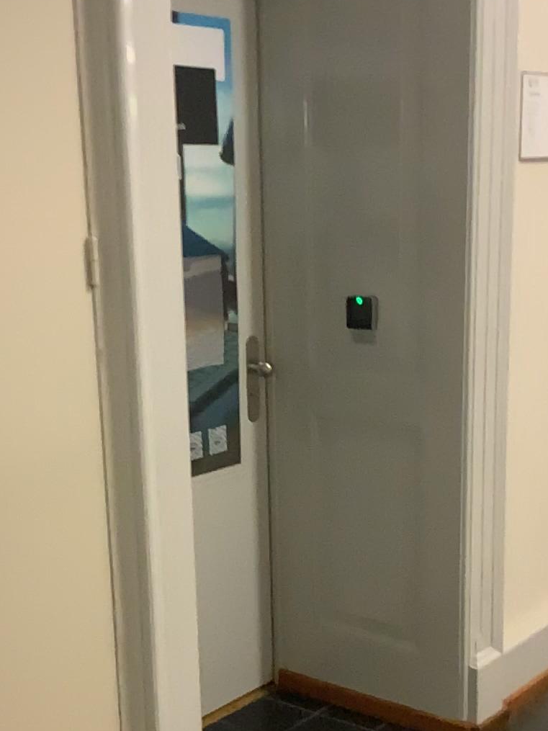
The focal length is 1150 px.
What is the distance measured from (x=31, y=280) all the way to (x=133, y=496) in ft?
1.44

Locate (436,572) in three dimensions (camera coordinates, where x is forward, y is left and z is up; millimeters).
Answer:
(3063, -436, -555)

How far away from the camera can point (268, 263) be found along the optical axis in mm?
3231

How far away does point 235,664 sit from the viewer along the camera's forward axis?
3351 mm

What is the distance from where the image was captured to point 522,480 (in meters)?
3.26

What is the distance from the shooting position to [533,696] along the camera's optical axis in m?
3.31

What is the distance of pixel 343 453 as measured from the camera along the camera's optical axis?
3205 millimetres

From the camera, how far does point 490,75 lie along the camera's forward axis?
9.40 feet

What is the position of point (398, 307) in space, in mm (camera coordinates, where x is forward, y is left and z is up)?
(3027, -323, 149)

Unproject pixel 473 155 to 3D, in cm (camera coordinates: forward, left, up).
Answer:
(288, -49, 51)

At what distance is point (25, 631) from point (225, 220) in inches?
63.6

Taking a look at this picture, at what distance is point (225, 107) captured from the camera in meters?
3.19

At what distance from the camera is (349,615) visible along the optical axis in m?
3.26

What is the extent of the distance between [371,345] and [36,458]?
139 centimetres

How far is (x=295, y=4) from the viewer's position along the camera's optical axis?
3083 millimetres
